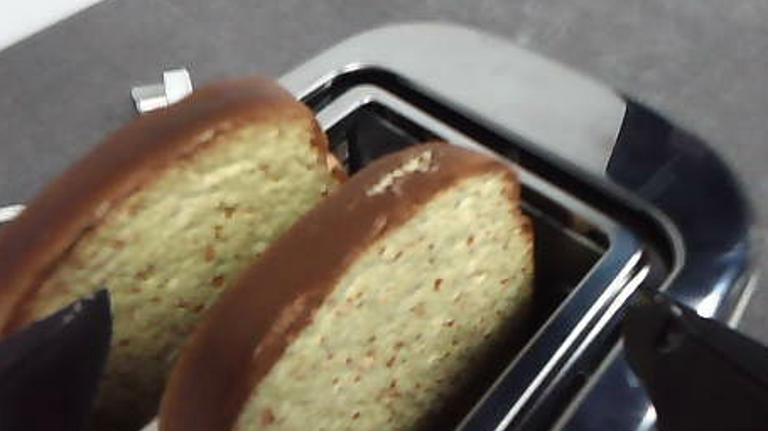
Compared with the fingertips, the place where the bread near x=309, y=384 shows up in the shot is lower.
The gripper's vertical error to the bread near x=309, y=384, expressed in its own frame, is 2.7 cm down.
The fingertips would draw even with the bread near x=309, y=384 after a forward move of 1.6 cm.
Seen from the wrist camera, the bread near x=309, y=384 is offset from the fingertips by 1.3 cm left.
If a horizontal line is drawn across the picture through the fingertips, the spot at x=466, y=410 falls below it.
